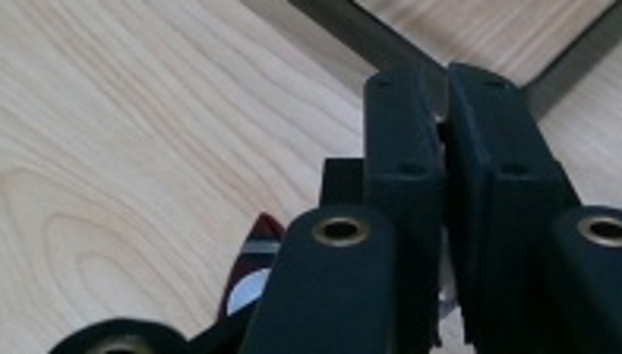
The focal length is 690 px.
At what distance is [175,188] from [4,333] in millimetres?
68

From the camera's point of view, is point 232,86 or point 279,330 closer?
point 279,330

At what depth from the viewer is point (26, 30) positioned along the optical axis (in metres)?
0.30

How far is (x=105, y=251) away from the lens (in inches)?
9.38

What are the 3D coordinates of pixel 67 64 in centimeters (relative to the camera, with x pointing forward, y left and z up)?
(28.4, 9.8, 4.6)

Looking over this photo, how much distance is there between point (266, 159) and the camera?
0.801 ft

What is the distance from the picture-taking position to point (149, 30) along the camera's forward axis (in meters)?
0.29

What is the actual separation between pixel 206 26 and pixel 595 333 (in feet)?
0.79

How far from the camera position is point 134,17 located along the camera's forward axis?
0.29m

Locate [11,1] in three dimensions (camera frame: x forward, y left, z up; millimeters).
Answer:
(311, 133, 78)

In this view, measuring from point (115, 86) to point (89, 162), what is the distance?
0.03 meters

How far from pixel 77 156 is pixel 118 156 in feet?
0.05

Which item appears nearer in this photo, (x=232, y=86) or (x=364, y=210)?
(x=364, y=210)

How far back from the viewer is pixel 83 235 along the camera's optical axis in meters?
0.24

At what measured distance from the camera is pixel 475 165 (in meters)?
0.08

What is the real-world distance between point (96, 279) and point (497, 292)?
7.02 inches

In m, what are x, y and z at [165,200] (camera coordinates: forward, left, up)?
(0.243, 0.049, -0.007)

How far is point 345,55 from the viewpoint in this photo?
26.0 centimetres

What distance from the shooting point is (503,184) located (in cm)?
7.6

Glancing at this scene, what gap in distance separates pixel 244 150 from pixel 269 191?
0.02 metres
